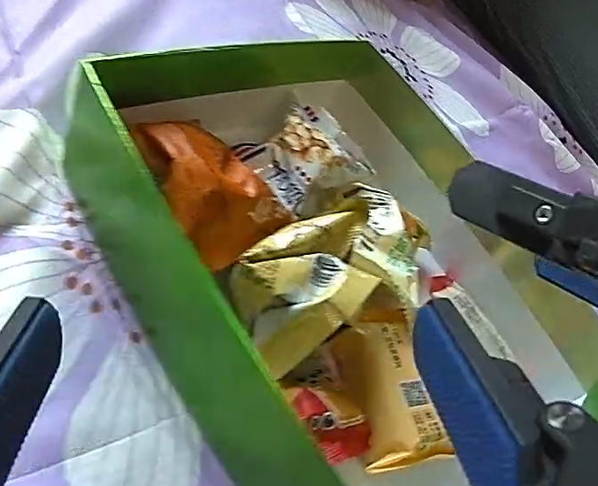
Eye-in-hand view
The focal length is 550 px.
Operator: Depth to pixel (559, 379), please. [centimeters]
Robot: 31.0cm.
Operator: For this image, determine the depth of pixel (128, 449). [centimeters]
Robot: 20.8cm.
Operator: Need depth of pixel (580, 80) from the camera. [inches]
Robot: 26.2in.
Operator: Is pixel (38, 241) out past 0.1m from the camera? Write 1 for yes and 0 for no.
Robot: 1
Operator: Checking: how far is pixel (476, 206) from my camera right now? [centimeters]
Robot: 16.8cm.
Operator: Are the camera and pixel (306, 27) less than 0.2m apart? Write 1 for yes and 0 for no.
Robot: 0
